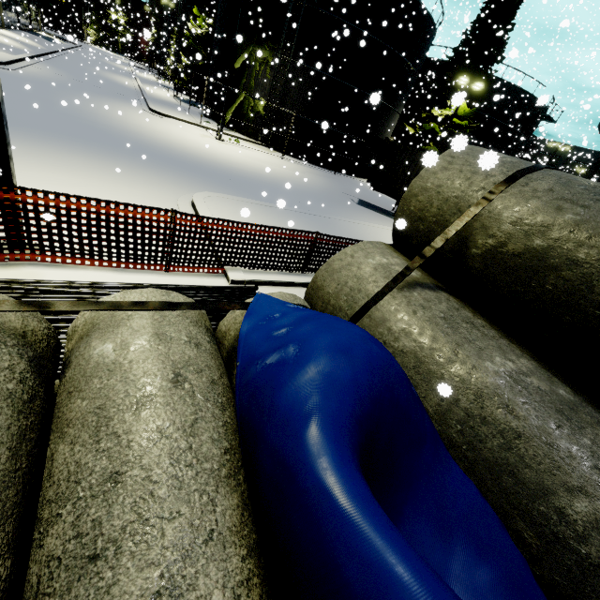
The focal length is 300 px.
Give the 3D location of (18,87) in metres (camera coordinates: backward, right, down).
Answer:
(-14.20, -13.33, -10.05)

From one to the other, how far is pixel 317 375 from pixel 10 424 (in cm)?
149

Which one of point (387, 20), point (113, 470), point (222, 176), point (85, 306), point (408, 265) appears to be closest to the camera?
point (113, 470)

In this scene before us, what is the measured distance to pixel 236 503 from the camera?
1318 millimetres

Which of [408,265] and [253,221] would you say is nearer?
[408,265]

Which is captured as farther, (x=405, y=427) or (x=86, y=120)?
(x=86, y=120)

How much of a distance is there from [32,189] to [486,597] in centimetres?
604

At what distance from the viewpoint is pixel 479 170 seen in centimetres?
398

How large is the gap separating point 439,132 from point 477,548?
33680 mm

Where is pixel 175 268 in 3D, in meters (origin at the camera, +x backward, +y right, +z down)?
(-5.90, -2.44, -0.62)

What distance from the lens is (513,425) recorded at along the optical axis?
267cm

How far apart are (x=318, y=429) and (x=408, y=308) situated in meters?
2.97

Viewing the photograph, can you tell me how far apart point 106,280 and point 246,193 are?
8.36 meters

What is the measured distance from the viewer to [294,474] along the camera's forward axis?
997mm

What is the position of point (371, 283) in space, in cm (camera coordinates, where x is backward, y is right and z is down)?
(-419, 100, -23)

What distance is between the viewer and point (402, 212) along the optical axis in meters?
4.69

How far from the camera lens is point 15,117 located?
10547 mm

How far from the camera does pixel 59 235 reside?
183 inches

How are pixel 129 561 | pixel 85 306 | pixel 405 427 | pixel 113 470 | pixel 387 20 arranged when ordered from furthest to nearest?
pixel 387 20, pixel 85 306, pixel 405 427, pixel 113 470, pixel 129 561

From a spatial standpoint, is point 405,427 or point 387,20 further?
point 387,20

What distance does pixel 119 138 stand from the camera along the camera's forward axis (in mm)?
12773

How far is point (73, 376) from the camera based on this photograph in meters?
1.71

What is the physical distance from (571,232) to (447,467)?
2.94 meters
